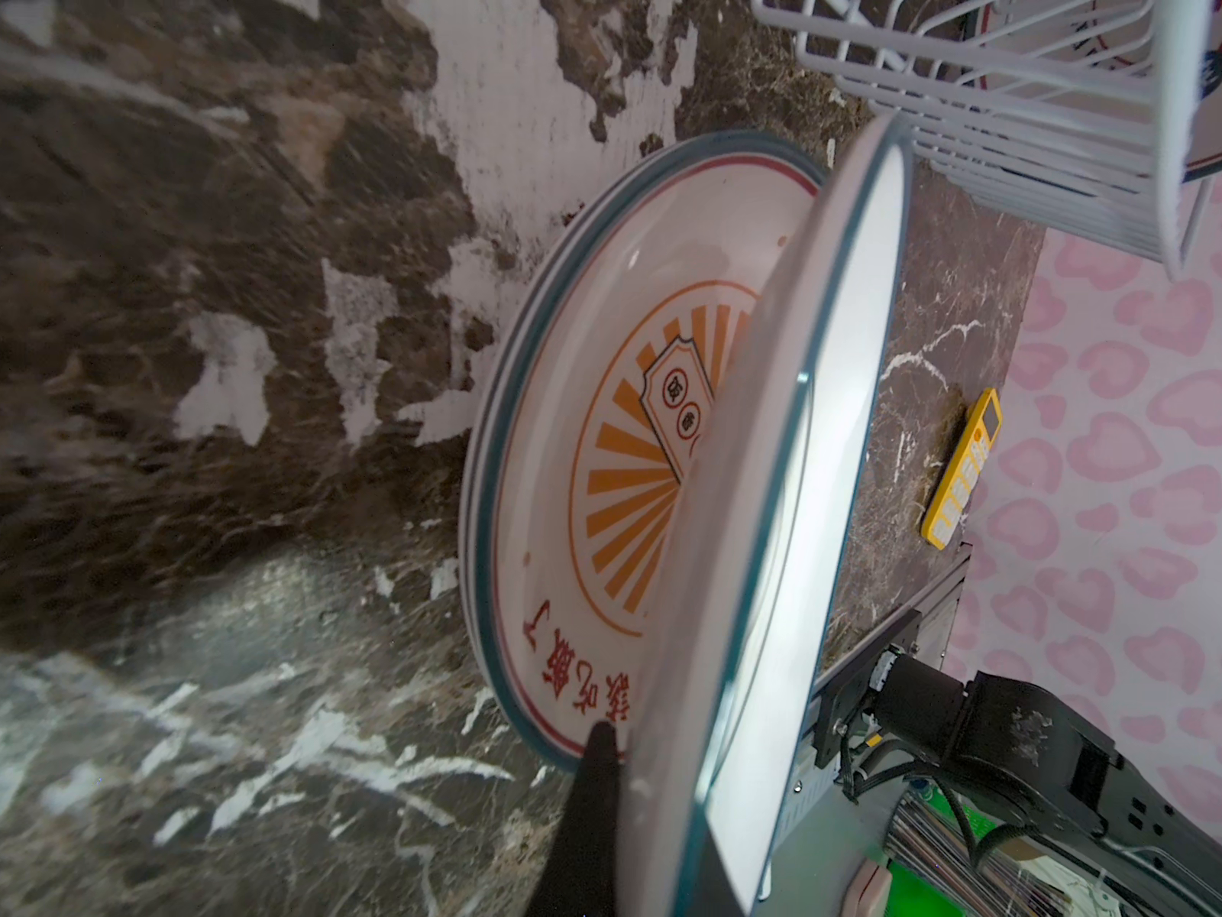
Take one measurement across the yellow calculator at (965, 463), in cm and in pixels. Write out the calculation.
Real size ≈ 14.4 cm
Edges: (931, 543), (996, 393)
Size in pixels = √((996 − 931)² + (543 − 393)²) = 163 px
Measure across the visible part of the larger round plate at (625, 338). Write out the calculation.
Real size ≈ 14.3 cm
Edges: (507, 714), (704, 137)
Size in pixels = √((704 − 507)² + (714 − 137)²) = 610 px
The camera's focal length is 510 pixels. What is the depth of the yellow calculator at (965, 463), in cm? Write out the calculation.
Distance = focal length × real size ÷ size in pixels = 510 × 14.4 ÷ 163 = 45.1 cm
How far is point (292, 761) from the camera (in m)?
0.125
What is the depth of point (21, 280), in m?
0.079
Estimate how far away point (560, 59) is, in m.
0.129
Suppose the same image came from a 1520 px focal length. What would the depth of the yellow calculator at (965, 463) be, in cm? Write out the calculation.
Distance = focal length × real size ÷ size in pixels = 1520 × 14.4 ÷ 163 = 134.3 cm
